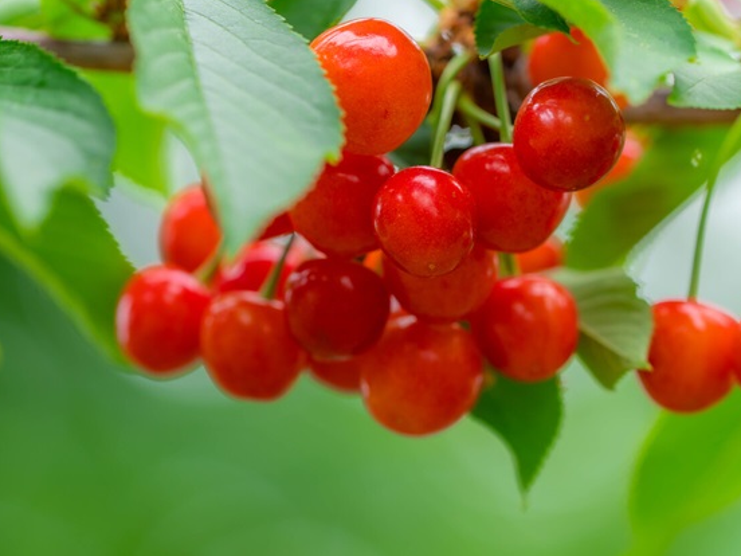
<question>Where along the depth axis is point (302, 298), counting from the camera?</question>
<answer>31.4 centimeters</answer>
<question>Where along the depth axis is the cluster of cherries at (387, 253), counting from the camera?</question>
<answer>29.1 centimeters</answer>
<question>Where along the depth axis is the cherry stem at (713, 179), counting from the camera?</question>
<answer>35.4 centimeters</answer>
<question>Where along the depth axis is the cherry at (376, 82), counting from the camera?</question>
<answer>28.4 centimeters</answer>
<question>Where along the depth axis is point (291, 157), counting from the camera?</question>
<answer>24.4 centimeters</answer>
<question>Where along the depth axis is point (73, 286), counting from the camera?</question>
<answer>38.1 centimeters</answer>
